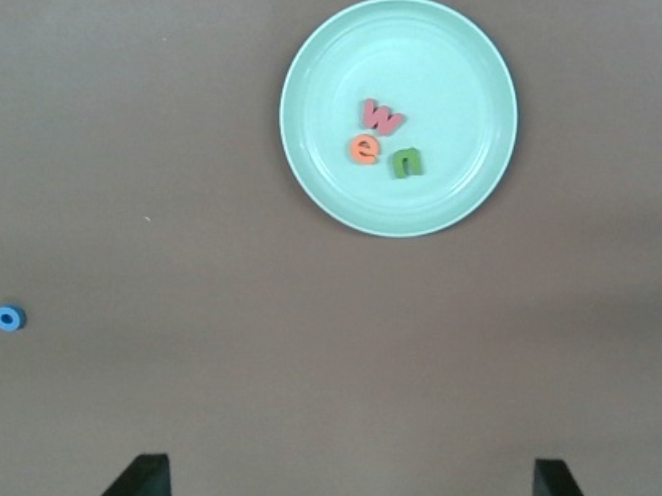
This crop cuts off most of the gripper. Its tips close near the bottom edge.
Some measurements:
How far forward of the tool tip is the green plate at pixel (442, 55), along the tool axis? 37.6 cm in the pointing direction.
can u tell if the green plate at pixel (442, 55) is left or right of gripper Right, I think.
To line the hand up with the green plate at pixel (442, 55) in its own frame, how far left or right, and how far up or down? The gripper should go 5.2 cm to the right and 17.9 cm up.
